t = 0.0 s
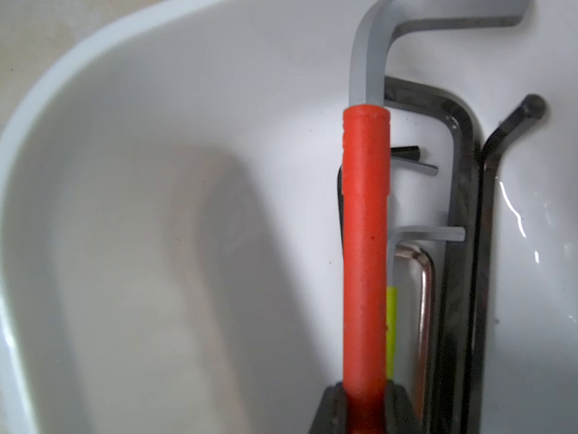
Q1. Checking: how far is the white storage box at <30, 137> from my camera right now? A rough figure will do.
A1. 8 centimetres

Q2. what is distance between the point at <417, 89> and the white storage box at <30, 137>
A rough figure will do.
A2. 12 centimetres

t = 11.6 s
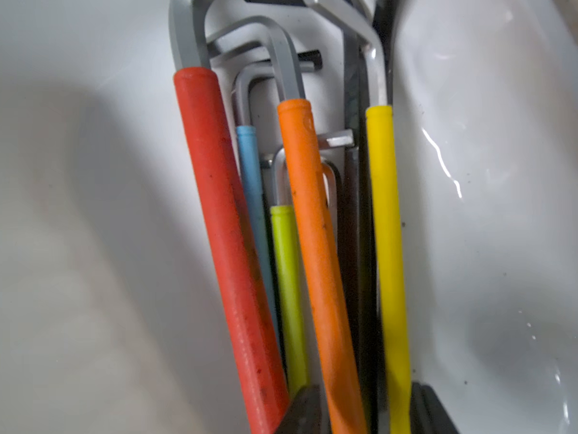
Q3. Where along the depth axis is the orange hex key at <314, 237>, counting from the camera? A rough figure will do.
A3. 10 centimetres

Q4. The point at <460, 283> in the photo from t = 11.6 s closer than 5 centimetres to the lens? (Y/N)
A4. N

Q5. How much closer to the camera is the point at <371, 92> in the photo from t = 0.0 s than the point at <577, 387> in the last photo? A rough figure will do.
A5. 3 centimetres

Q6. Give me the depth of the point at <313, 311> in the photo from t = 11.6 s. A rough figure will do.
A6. 10 centimetres

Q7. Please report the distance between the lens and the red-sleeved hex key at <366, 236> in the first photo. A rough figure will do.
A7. 8 centimetres

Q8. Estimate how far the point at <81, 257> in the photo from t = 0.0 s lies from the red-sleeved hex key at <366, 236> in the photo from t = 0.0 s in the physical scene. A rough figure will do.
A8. 7 centimetres

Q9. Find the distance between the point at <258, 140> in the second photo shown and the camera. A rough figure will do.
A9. 13 centimetres

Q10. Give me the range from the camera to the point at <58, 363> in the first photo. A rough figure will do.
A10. 8 centimetres

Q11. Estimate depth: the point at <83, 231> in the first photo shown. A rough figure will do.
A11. 10 centimetres

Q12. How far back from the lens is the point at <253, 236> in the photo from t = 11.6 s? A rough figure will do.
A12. 11 centimetres

